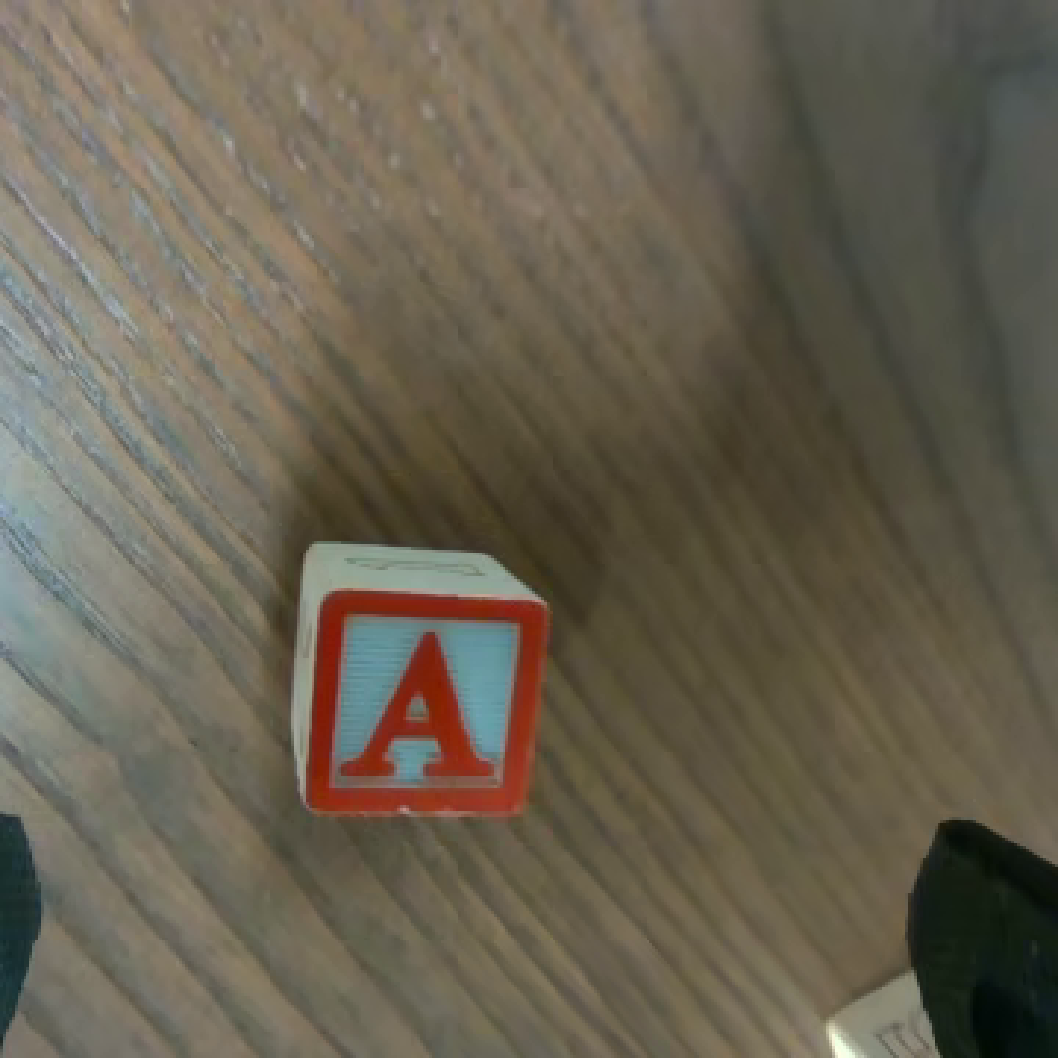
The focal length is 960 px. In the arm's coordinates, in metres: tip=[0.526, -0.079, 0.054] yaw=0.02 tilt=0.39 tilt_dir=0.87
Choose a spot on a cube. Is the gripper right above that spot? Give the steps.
Cube: pixel (421, 633)
Going straight down, the gripper lands at: (399, 755)
Error right in the image: about 0.002 m
Error up in the image: about 0.017 m
Image right, in the arm's axes = (cos(yaw), sin(yaw)) = (cos(0.02), sin(0.02)) = (1.000, 0.020)
Image up, in the arm's axes = (-sin(yaw), cos(yaw)) = (-0.020, 1.000)
Move = error right * image right + error up * image up = 0.002 * (1.000, 0.020) + 0.017 * (-0.020, 1.000) = (0.002, 0.017) m
Goal = tip + move = (0.526, -0.079) + (0.002, 0.017) = (0.528, -0.062) m
Distance to move = sqrt(0.002^2 + 0.017^2) = 0.017 m
Lined up (within 0.02 m)? 0.017 < 0.02, so yes
